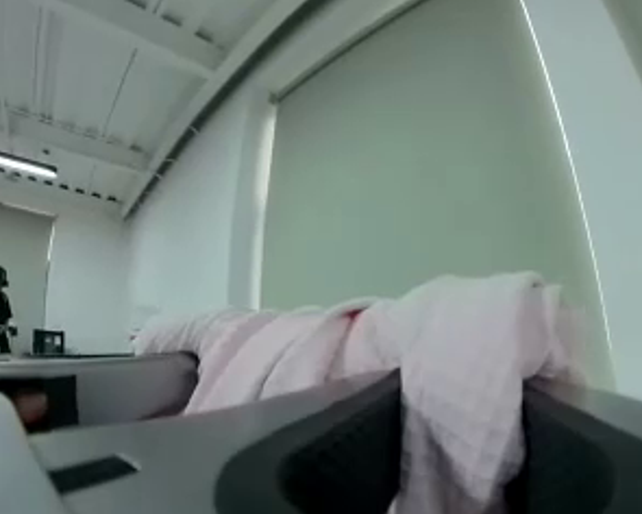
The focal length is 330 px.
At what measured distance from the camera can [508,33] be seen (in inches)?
33.19

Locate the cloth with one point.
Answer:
[449,480]

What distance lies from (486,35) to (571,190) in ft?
2.279

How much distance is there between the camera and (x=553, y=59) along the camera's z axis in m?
0.583

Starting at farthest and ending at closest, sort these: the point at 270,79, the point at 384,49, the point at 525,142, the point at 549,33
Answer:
the point at 270,79 → the point at 384,49 → the point at 525,142 → the point at 549,33

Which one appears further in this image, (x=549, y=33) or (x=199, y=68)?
(x=199, y=68)

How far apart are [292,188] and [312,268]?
469 mm

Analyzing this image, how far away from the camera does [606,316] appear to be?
0.475 m

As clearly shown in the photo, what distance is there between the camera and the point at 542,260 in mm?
725

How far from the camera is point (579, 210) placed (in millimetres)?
649

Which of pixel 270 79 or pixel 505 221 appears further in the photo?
pixel 270 79

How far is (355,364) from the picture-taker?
0.120m

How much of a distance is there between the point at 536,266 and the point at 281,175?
1.434 metres

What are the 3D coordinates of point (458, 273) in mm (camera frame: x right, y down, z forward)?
(403, 57, 931)

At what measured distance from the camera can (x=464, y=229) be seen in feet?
3.039

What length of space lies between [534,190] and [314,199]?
101.7cm

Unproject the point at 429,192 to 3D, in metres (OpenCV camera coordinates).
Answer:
(0.355, -0.214, 1.045)

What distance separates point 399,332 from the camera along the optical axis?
10.9cm
